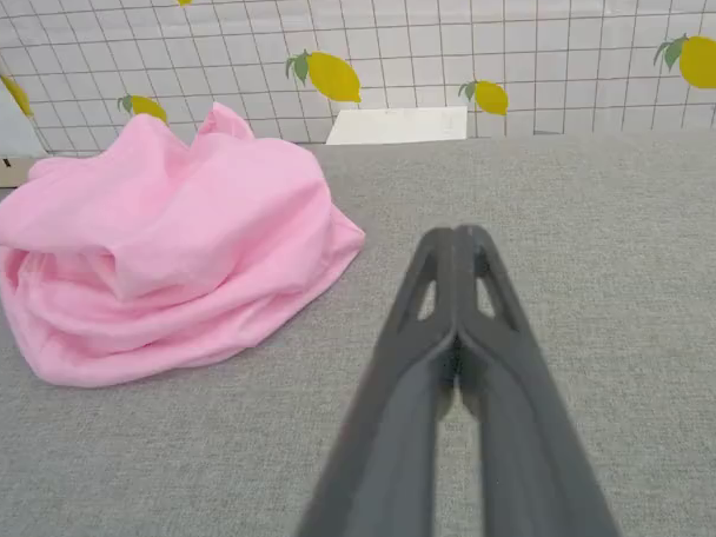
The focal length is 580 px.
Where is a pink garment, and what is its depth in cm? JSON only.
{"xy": [170, 240], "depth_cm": 26.2}
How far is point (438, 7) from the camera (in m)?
0.874
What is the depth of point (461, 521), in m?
0.216
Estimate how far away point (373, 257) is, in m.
0.343
